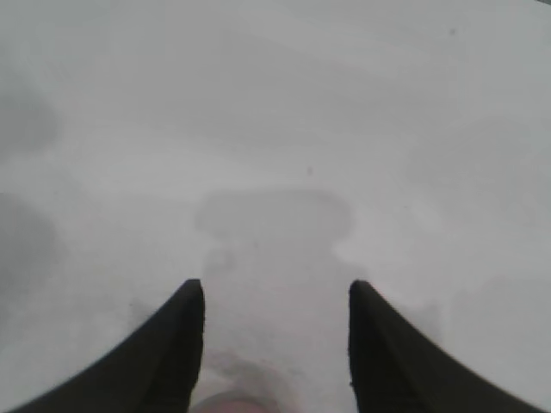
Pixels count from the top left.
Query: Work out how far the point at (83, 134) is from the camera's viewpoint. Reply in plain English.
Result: The scene depth at the point at (83, 134) is 10.0 inches.
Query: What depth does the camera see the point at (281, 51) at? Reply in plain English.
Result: From the lens, the point at (281, 51) is about 10.3 inches away.
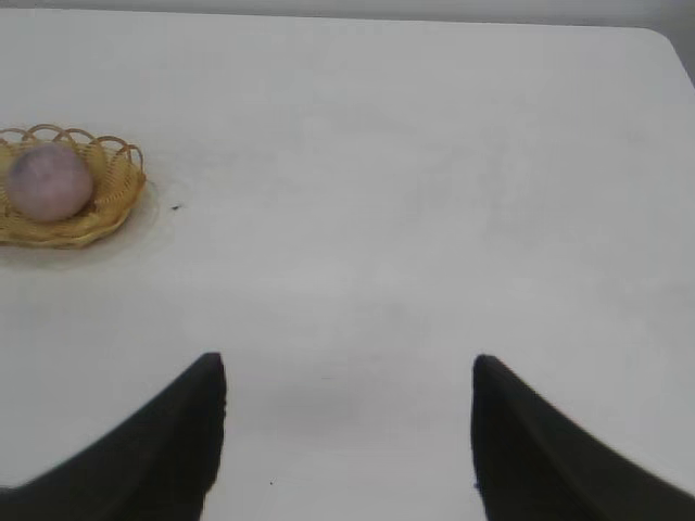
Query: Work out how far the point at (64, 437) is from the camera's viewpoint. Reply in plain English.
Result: The scene depth at the point at (64, 437) is 13.1 inches.
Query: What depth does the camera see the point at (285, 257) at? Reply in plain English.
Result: From the lens, the point at (285, 257) is about 16.2 inches away.
